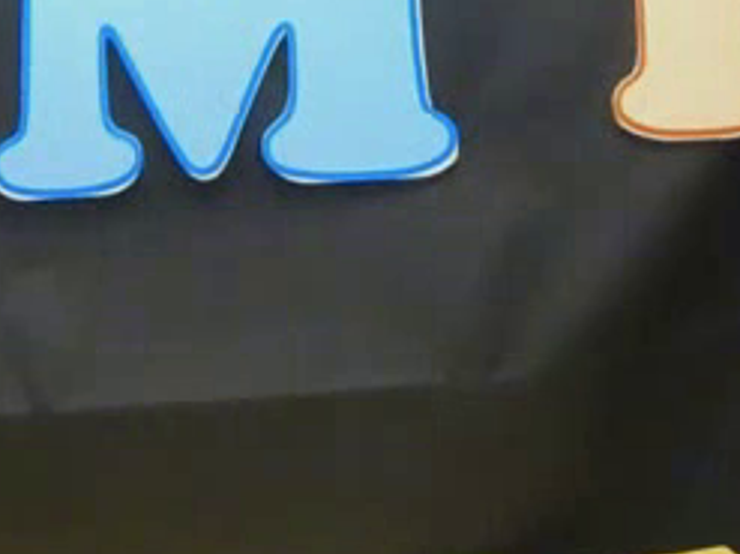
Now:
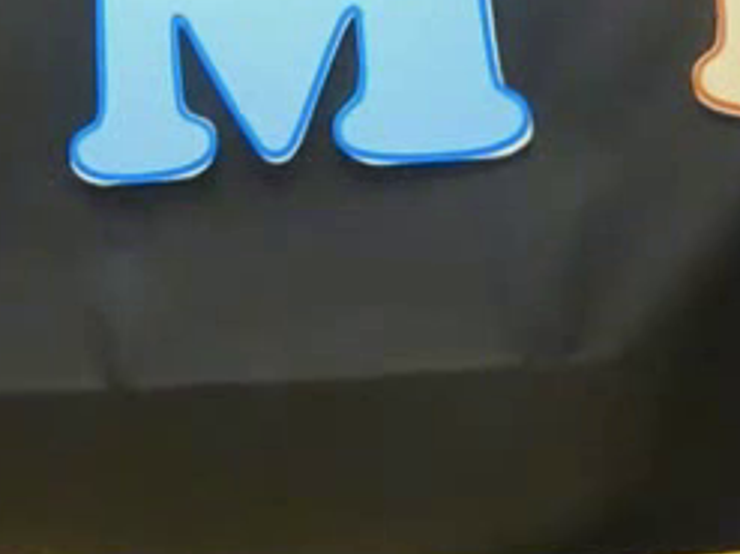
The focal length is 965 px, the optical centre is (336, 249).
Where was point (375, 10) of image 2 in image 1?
[307, 28]
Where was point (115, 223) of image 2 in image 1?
[33, 239]
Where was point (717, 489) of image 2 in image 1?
[630, 500]
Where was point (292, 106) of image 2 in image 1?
[220, 122]
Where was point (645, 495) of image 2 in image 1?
[563, 505]
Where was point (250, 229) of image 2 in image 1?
[174, 247]
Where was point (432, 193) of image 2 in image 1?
[358, 212]
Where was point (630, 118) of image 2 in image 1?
[551, 140]
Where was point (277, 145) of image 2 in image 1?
[204, 161]
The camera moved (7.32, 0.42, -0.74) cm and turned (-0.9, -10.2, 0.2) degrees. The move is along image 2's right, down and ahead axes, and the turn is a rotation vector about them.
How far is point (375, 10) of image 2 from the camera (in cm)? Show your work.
In image 1: (307, 28)
Lens distortion: too large to triangulate
Depth: about 71.5 cm
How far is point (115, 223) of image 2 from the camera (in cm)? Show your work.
In image 1: (33, 239)
Lens distortion: too large to triangulate
Depth: about 74.0 cm
